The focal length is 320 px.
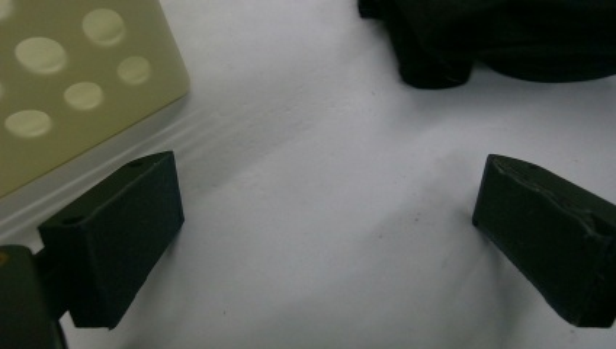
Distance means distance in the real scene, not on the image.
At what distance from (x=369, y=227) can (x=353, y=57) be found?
0.069m

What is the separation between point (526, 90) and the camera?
0.395 feet

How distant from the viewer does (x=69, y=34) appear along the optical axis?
74 mm

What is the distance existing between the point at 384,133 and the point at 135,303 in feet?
0.304

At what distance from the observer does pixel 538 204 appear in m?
0.063

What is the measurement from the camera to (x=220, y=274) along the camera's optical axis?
9.0 centimetres

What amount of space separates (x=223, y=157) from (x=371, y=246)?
56 mm

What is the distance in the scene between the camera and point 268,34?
5.09 inches

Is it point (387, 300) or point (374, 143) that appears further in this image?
point (374, 143)

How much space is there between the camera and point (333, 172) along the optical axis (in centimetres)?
10.4

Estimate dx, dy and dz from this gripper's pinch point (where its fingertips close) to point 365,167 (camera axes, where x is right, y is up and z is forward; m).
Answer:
(0.009, 0.004, -0.007)

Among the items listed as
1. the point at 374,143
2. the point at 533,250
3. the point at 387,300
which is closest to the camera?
the point at 533,250

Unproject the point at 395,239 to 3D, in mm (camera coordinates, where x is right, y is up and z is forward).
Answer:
(26, -19, 95)

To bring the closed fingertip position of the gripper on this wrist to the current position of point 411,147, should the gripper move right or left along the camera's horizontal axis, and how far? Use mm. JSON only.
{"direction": "right", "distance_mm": 26}

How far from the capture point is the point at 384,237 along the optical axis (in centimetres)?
9.5

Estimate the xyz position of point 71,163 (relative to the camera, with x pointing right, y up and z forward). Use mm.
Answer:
(-78, 4, 103)

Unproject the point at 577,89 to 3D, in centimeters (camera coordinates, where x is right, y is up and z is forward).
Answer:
(10.4, 3.3, 12.1)

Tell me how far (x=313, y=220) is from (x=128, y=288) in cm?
5.1

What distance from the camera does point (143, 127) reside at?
0.109 meters

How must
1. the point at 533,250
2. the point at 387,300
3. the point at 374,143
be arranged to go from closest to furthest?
the point at 533,250 < the point at 387,300 < the point at 374,143

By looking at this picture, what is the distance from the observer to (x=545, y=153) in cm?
10.9

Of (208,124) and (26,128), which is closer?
(26,128)

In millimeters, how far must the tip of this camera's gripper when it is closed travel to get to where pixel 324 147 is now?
13

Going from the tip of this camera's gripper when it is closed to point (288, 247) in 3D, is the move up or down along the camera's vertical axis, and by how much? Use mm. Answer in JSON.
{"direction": "down", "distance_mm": 20}

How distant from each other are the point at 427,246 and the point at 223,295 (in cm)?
6.1

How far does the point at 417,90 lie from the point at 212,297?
0.100 meters
